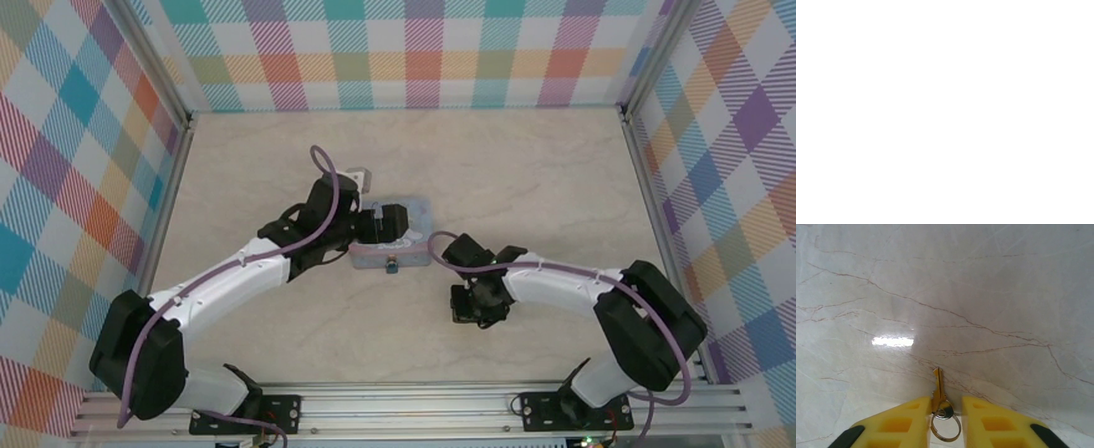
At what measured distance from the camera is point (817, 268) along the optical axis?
77 millimetres

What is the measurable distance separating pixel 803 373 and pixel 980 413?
0.10 meters

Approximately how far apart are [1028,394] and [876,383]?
0.07m

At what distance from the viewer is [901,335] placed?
8.3 cm

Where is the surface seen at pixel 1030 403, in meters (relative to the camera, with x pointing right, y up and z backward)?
(0.041, -0.031, -0.084)

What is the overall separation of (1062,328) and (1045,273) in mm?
22

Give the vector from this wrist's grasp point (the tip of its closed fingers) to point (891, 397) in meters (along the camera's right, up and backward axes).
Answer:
(-0.029, 0.002, -0.006)

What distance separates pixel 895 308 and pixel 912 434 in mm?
49

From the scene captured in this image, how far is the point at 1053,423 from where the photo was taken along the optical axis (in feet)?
0.28

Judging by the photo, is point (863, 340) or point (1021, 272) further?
point (863, 340)

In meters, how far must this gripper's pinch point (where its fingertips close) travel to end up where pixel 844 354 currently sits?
0.06

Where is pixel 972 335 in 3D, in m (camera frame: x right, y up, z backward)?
(0.013, 0.000, -0.077)

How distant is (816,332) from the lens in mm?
90

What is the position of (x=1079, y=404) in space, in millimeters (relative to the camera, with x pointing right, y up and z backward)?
(61, -30, -80)

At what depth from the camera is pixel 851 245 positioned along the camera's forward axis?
2.79 inches

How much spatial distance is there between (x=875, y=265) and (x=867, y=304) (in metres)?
0.02

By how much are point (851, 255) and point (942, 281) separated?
3.8cm

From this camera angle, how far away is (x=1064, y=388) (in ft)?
0.26

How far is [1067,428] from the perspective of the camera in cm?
8.6

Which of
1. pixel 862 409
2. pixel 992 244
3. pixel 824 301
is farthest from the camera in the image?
pixel 862 409

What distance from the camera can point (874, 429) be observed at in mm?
62

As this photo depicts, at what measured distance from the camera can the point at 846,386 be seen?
102 mm

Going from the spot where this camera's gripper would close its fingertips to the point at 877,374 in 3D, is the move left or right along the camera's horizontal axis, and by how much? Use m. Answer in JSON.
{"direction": "left", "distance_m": 0.035}

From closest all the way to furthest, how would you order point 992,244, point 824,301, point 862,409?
point 992,244
point 824,301
point 862,409

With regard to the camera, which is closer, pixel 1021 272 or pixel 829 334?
pixel 1021 272

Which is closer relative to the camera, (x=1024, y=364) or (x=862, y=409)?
(x=1024, y=364)

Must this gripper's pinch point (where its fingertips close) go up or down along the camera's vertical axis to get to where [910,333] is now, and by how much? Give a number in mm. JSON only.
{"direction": "up", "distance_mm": 36}
